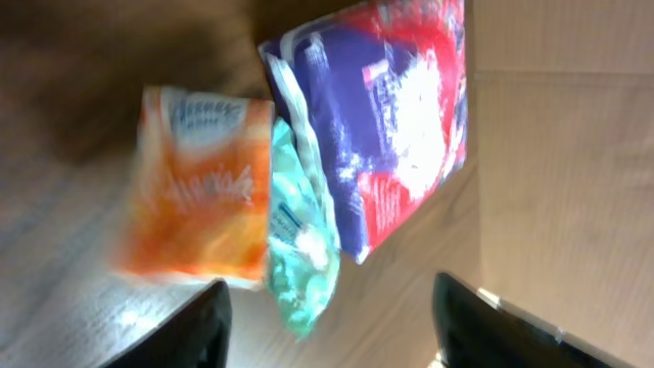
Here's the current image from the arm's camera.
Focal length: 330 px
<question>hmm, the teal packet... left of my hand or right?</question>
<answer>Left</answer>
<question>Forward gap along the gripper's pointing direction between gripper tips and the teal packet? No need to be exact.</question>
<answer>9 cm</answer>
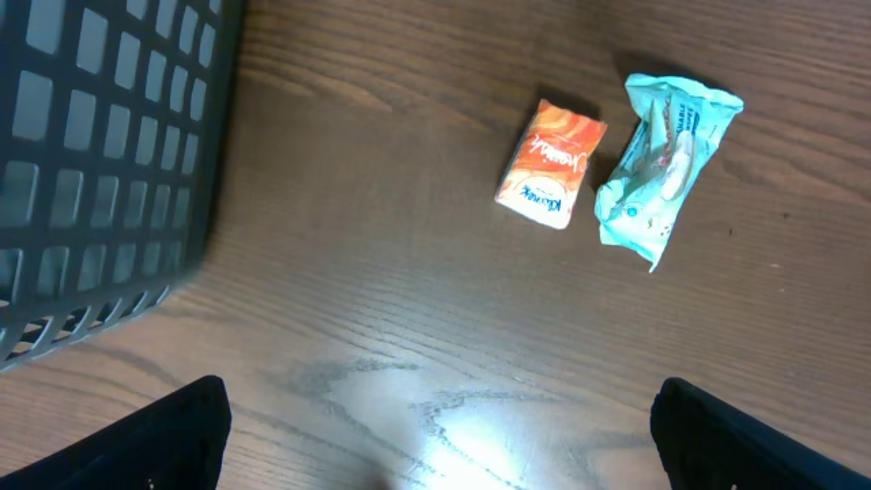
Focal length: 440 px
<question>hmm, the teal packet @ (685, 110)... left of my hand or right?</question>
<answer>Right</answer>
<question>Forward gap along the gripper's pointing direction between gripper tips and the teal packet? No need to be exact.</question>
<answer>21 cm</answer>
